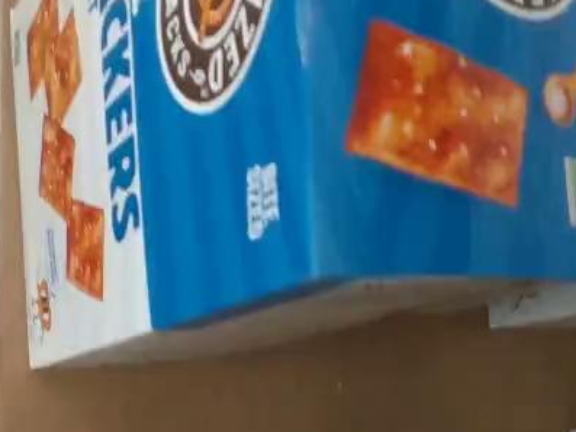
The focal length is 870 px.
Seen from the camera, the spot at pixel (70, 313) lies at a depth of 0.271 m.
The range from the camera to the blue box seen at (303, 122) is 0.148 m.
Looking at the spot at pixel (92, 123) and the spot at pixel (105, 400), what sits nearer the lens is the spot at pixel (92, 123).
From where the picture was taken, the spot at pixel (520, 55) is about 0.165 m away.
By my estimate, the spot at pixel (421, 57) is 0.154 m from the camera.
The real-world distance between the blue box seen at (303, 122) and the spot at pixel (520, 55) is approximately 0.045 m.
The distance separating the spot at pixel (105, 400) and the spot at pixel (421, 57) is roughly 0.221 m.
